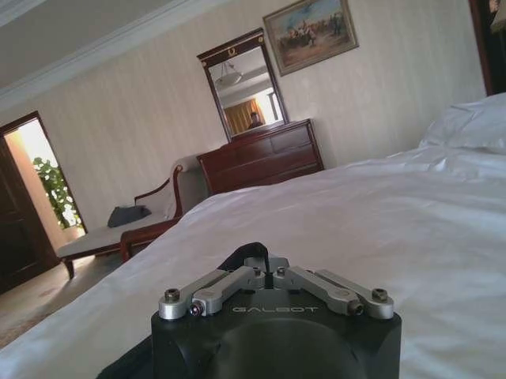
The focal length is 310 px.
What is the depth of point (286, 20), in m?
3.00
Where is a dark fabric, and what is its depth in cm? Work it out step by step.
Location: (122, 216)
Opposite edges: (110, 217), (149, 214)
Size in the image = sqrt((149 - 110)**2 + (217 - 214)**2) = 39 px
Real size ~ 44.1 cm
Distance from the camera = focal length * real size / size in the image = 310 * 44.1 / 39 = 350.5 cm
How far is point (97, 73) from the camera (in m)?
3.60
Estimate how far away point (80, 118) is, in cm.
377.6
